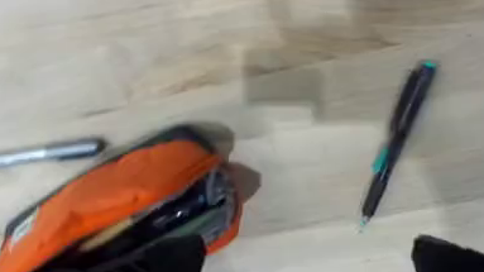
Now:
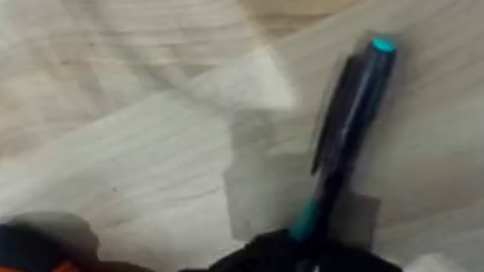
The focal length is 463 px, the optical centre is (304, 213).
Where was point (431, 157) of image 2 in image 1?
[429, 123]
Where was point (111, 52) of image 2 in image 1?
[292, 41]
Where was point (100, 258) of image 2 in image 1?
[229, 159]
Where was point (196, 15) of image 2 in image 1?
[339, 32]
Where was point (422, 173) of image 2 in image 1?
[423, 132]
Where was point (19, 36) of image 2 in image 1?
[250, 24]
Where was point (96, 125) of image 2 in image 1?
[266, 76]
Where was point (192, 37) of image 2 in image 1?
[333, 41]
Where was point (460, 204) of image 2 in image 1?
[439, 153]
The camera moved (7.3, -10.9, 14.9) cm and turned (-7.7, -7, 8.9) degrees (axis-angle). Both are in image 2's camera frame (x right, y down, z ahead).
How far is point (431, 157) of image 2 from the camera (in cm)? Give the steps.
In image 1: (429, 123)
Lens distortion: small
Corrected for the turn = (429, 123) rotated by (7.7, 7, -8.9) degrees = (476, 27)
Parallax in y = 27 - 157 = -130 px
Pixels from centre = 27 - 213 = -186 px
Depth = (focal length × move down - pixels from centre × move ahead) / parallax = (463 × (-10.9) - (-186) × 14.9) / (-130) = (-5046.7 - (-2771.4)) / (-130) = -2275.3 / (-130) = 17.5 cm
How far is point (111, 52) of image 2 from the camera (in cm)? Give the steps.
In image 1: (292, 41)
Lens distortion: small
Corrected for the turn = (292, 41) rotated by (7.7, 7, -8.9) degrees = (316, -34)
Parallax in x = 316 - 111 = 205 px
Pixels from centre = 316 - 304 = 12 px
Depth = (focal length × move right - pixels from centre × move ahead) / parallax = (463 × 7.3 - 12 × 14.9) / 205 = (3379.9 - 178.8) / 205 = 3201.1 / 205 = 15.6 cm
